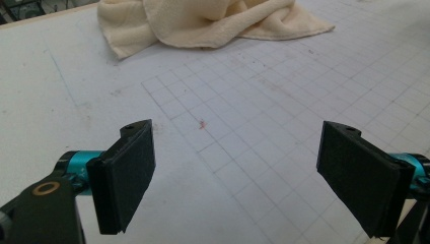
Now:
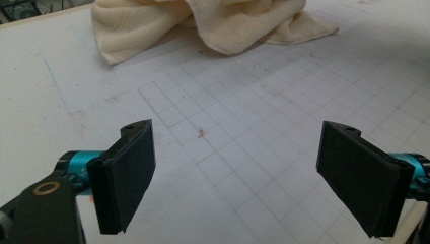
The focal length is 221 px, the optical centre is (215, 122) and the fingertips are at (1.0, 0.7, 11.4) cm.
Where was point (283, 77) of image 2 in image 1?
[282, 72]
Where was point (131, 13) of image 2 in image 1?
[136, 7]
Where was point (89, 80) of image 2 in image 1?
[95, 75]
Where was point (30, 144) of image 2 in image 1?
[39, 135]
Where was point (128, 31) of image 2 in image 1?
[134, 25]
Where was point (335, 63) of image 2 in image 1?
[332, 59]
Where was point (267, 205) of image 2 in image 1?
[264, 191]
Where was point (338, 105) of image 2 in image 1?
[335, 98]
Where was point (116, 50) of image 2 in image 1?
[125, 44]
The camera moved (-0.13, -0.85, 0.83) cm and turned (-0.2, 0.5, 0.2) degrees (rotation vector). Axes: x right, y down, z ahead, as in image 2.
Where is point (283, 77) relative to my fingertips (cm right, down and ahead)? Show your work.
Same point in image 1: (282, 72)
Lens distortion: small
Without the rotation = (282, 72) rotated by (0.2, -0.5, -0.2) degrees = (280, 71)
Disparity in y = 71 − 77 = -6 px, too small to triangulate
Depth by eye ≈ 25.9 cm
Right of the camera = (x − centre x) × depth / focal length = (283 − 215) × 25.9 / 221 = 8.0 cm
Down from the camera = (y − centre y) × depth / focal length = (77 − 122) × 25.9 / 221 = -5.3 cm
From the fingertips = (right, down, depth) − fingertips = (8.0, -5.3, 25.9) − (1.0, 0.7, 11.4) = (7.0, -6.0, 14.5) cm
If I closed now, would that point be between the fingertips? no
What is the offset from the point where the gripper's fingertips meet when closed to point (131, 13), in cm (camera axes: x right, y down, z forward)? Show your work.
Same point in image 1: (136, 7)
Lens distortion: small
Without the rotation = (136, 7) rotated by (0.2, -0.5, -0.2) degrees = (133, 6)
Disparity in y = 6 − 13 = -7 px, too small to triangulate
Depth by eye ≈ 28.8 cm
Right of the camera = (x − centre x) × depth / focal length = (131 − 215) × 28.8 / 221 = -10.9 cm
Down from the camera = (y − centre y) × depth / focal length = (13 − 122) × 28.8 / 221 = -14.2 cm
From the fingertips = (right, down, depth) − fingertips = (-10.9, -14.2, 28.8) − (1.0, 0.7, 11.4) = (-11.9, -14.9, 17.4) cm
If I closed now, would that point be between the fingertips? no
